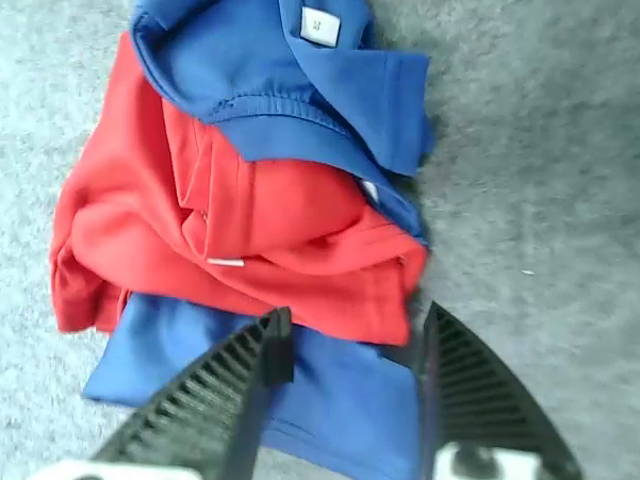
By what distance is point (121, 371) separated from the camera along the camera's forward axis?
0.210m

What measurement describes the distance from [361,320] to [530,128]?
115 millimetres

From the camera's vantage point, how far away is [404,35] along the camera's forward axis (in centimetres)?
23.4

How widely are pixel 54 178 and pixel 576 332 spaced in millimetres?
317

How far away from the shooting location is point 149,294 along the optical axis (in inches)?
9.08

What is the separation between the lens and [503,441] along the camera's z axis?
80 mm

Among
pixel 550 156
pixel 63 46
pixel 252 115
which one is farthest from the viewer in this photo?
pixel 63 46

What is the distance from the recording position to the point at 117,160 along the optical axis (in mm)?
210

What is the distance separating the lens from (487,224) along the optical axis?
225 mm

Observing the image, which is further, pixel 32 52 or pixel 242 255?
pixel 32 52

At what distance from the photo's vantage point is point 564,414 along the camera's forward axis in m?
0.217

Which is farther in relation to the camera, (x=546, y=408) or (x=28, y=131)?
(x=28, y=131)

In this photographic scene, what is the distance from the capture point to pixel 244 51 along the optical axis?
0.649 ft

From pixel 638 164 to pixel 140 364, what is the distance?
230 millimetres

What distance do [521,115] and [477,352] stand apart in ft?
0.484

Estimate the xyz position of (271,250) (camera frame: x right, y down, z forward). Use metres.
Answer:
(-0.021, 0.005, 0.207)

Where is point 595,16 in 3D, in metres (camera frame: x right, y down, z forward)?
(0.118, -0.096, 0.206)

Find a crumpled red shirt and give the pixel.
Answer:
(248, 227)
